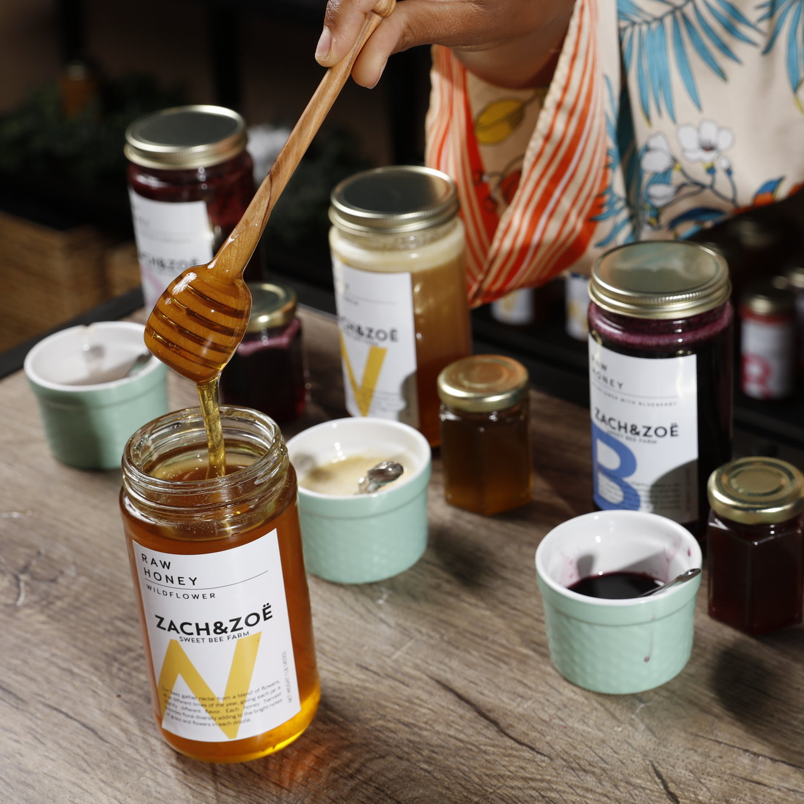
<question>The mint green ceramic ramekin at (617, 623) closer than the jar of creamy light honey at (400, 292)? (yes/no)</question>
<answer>Yes</answer>
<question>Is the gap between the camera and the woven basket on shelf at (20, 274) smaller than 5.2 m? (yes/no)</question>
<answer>Yes</answer>
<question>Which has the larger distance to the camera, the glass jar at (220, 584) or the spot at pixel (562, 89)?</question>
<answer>The spot at pixel (562, 89), by depth.</answer>
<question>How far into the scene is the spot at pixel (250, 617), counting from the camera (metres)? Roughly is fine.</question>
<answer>Roughly 0.89 m.</answer>
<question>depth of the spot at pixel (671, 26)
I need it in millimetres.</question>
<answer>Roughly 1244 mm.</answer>
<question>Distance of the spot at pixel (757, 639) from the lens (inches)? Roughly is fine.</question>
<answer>Maybe 39 in.</answer>
